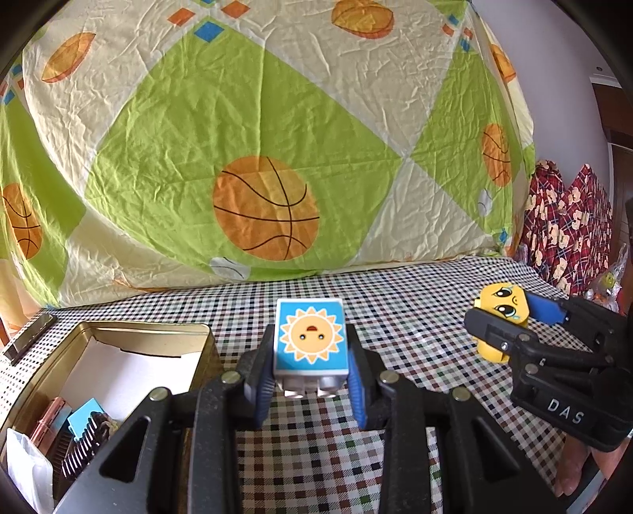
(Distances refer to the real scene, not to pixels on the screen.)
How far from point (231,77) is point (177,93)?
approx. 8.0 centimeters
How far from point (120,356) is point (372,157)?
approx. 45.0 centimeters
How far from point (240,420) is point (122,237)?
approx. 38.2 centimeters
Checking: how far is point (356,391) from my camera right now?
approx. 7.8 centimeters
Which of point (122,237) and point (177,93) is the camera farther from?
point (122,237)
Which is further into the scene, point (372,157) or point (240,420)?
point (372,157)
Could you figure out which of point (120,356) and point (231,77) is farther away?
point (231,77)
